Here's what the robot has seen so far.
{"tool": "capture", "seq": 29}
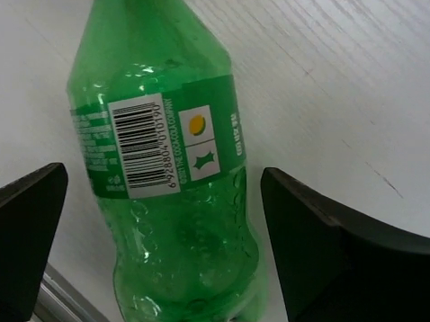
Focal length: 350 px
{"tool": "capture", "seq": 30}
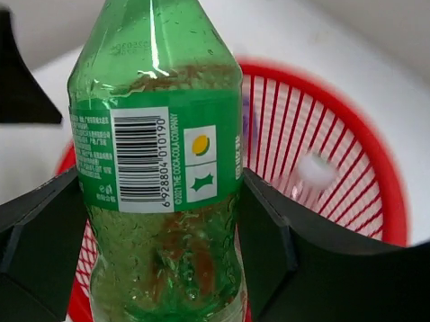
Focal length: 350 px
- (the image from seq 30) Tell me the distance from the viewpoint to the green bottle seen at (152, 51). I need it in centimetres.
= 10.4
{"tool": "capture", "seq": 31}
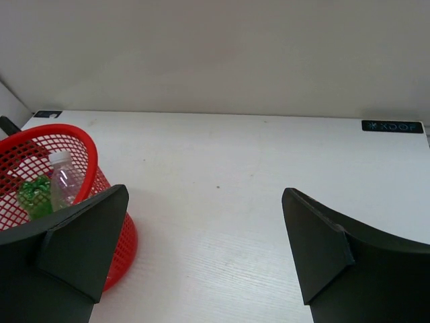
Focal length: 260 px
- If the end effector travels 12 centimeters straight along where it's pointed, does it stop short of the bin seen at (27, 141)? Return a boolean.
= True
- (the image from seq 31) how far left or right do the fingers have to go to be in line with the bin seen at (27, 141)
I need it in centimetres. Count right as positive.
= -30.0
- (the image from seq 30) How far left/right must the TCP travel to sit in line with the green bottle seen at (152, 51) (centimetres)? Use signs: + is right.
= -0.1
